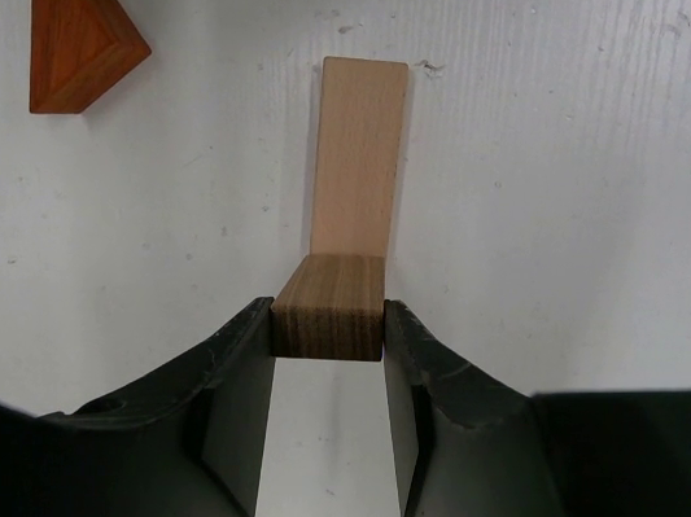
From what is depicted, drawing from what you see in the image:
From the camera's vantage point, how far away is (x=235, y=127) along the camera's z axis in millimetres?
200

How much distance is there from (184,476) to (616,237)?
0.182 metres

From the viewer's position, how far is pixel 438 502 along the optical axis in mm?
65

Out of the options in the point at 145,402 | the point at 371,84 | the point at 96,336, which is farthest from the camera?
the point at 96,336

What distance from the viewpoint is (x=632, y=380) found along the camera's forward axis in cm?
20.8

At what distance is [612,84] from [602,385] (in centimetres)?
12.0

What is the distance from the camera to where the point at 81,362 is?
23.8 cm

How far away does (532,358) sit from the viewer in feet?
0.690

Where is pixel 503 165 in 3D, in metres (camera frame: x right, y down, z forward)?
(0.060, -0.035, 0.191)

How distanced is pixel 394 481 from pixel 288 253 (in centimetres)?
11.8

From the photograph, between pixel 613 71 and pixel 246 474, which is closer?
pixel 246 474

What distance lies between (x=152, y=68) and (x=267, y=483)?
0.193 m

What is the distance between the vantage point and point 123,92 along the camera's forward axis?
0.201 m

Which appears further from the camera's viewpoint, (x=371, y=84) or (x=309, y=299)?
(x=371, y=84)

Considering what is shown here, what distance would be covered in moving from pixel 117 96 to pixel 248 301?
99 mm

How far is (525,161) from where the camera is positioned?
190mm

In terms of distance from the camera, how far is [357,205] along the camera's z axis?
188mm

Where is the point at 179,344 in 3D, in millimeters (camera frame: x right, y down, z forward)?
(-75, 39, 229)

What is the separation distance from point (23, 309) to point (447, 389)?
8.89 inches

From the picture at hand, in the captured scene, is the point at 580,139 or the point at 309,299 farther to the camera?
the point at 580,139

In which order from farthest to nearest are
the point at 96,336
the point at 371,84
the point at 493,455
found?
the point at 96,336 → the point at 371,84 → the point at 493,455

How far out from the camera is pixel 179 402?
75 mm

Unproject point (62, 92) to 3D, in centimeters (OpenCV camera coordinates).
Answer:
(-10.0, -5.9, 17.9)
